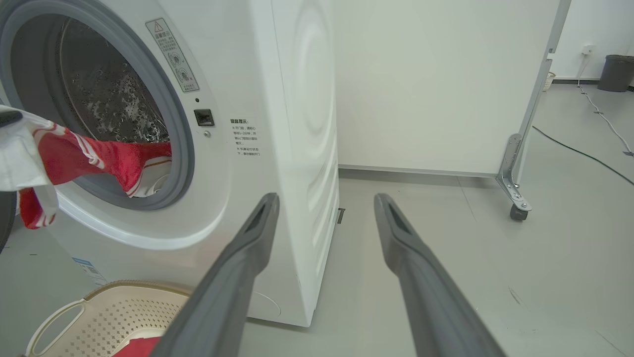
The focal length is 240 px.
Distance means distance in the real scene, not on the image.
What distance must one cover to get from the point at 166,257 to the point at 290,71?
1.356 ft

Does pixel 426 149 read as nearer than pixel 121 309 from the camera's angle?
No

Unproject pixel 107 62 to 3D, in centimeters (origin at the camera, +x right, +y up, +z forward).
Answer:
(-34.5, 22.3, 39.7)

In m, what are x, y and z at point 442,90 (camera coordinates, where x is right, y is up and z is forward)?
(0.420, 0.340, 0.778)

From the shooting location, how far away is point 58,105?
0.419 m

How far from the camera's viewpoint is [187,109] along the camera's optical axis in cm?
31.2

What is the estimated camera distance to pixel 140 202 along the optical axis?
430mm

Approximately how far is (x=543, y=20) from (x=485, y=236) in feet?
2.064

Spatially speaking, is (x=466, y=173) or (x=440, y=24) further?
(x=466, y=173)

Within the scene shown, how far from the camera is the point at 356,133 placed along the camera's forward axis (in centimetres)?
91.5

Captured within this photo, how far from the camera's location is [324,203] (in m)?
0.625

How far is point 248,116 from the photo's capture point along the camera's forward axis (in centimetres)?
27.9

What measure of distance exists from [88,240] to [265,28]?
0.580 meters

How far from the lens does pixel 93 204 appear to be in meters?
0.465

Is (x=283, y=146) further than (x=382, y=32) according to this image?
No

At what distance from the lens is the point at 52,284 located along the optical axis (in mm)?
693

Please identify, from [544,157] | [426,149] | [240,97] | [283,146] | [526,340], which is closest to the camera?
[240,97]

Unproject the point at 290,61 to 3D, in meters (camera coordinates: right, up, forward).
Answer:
(-0.031, 0.180, 0.324)

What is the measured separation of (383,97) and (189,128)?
690 mm

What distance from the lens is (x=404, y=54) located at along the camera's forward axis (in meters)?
0.750

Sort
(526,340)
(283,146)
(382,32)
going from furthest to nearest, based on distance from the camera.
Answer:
(382,32), (526,340), (283,146)

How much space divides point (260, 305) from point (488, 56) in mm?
926

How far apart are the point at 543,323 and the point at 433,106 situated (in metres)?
0.664
